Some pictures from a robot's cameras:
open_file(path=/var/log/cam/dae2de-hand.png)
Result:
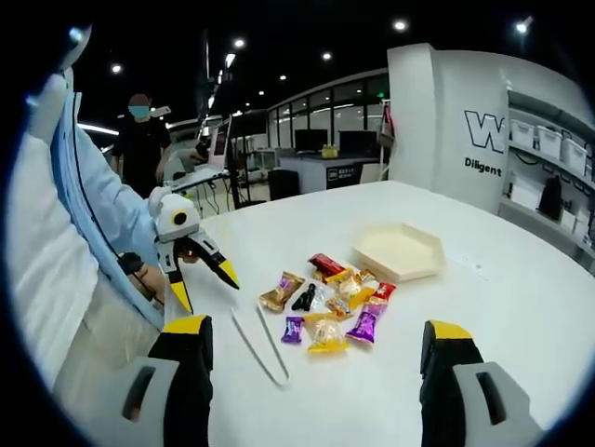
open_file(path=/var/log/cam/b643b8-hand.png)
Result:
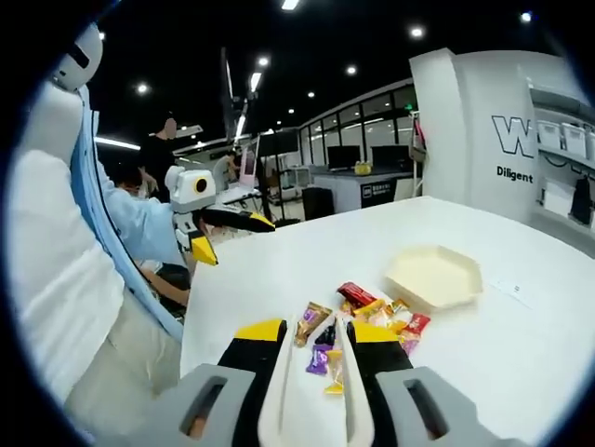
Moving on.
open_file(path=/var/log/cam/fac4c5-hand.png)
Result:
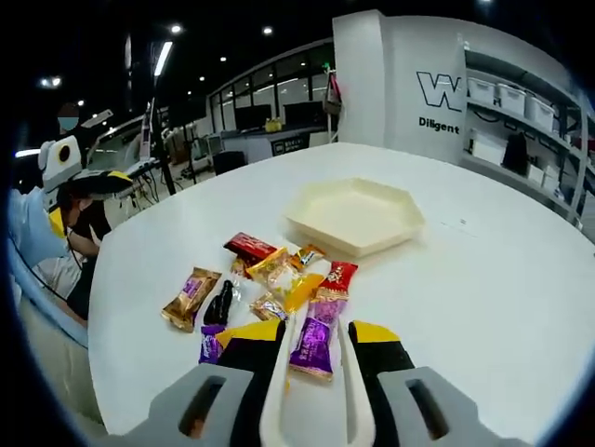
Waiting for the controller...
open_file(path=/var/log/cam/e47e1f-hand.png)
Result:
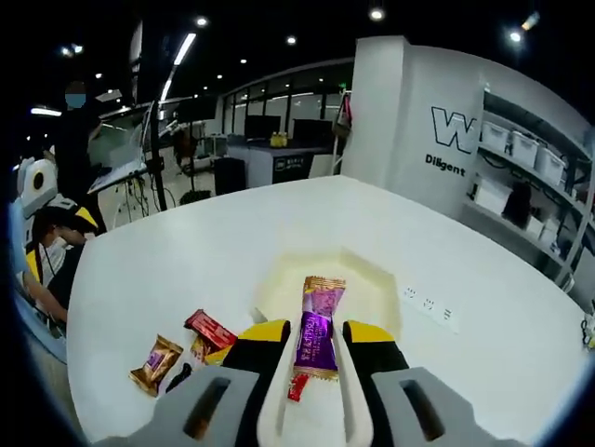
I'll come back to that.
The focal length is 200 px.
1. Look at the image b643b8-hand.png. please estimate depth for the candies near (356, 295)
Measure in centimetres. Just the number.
30.6
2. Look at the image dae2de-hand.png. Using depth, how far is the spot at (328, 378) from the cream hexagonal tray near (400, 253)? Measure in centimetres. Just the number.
31.6
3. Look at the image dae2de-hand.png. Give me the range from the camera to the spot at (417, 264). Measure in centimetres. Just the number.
36.4
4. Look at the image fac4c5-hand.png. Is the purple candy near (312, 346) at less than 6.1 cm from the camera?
nope
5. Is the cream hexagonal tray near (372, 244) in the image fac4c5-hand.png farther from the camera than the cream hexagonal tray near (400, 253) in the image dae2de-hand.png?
nope
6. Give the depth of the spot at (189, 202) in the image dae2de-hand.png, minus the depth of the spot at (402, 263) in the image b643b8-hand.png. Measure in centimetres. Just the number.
-13.7
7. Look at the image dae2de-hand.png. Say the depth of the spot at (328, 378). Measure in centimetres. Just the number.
18.4
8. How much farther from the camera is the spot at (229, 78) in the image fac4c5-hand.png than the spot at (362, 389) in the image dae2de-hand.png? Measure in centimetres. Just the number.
369.1
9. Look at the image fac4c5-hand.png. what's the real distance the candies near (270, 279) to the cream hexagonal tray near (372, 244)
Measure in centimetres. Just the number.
11.9
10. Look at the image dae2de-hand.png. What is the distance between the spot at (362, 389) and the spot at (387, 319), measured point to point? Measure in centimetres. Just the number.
11.8
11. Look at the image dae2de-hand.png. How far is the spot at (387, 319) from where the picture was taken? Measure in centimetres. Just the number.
25.7
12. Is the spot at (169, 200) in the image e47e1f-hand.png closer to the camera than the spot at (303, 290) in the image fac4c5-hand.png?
nope
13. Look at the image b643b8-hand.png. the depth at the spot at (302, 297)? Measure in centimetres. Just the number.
35.9
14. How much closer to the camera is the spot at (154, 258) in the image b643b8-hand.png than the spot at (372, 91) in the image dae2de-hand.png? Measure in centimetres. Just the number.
264.6
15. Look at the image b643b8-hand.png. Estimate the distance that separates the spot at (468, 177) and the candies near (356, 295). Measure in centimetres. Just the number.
254.1
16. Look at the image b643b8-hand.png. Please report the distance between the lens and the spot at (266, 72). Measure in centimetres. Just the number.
260.5
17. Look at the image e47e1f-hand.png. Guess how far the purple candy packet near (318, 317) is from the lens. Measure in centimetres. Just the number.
11.8
